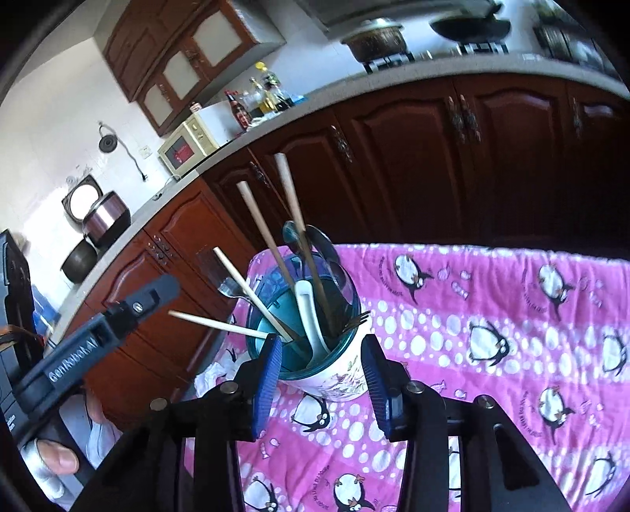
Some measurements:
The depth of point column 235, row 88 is 111.2 centimeters.
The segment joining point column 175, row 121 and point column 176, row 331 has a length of 135.4 centimeters.
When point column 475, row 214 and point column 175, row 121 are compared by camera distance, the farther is point column 175, row 121.
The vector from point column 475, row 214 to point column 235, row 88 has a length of 151.5 centimeters.
